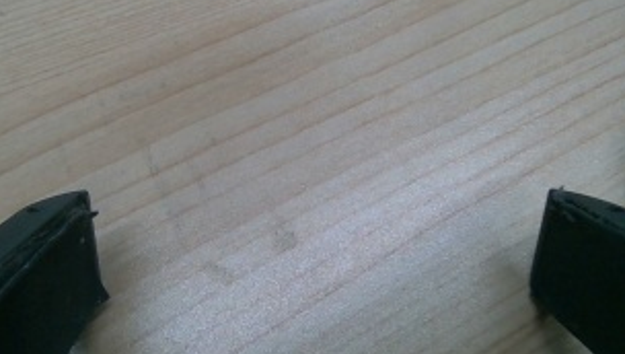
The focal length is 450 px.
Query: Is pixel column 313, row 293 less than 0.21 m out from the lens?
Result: yep
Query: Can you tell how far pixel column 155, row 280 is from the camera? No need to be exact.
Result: 0.10 m
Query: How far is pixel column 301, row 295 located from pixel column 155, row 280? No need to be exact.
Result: 0.03 m
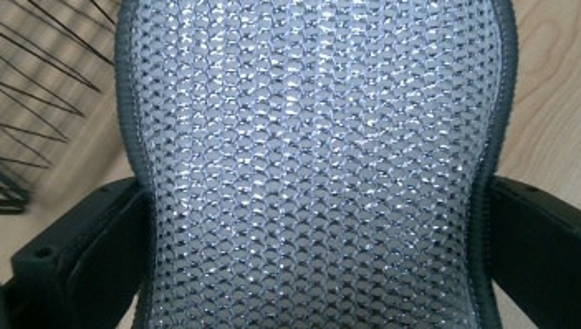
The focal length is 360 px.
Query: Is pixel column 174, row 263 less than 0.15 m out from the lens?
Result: yep
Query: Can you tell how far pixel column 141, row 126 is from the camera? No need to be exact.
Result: 0.08 m
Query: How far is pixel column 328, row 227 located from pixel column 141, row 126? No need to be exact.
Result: 0.05 m
